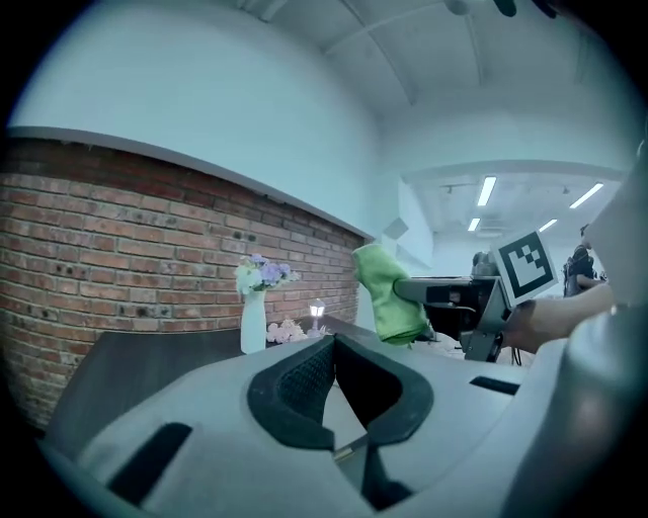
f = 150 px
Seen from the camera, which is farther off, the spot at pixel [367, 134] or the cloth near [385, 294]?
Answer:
The spot at pixel [367, 134]
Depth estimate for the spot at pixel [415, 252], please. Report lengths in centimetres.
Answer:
259.1 centimetres
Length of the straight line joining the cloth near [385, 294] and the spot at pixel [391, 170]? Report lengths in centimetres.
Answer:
162.5 centimetres
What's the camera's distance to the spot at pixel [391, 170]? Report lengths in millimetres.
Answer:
1382 millimetres
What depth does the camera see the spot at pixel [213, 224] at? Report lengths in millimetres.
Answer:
558 millimetres
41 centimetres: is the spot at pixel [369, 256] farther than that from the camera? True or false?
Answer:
False
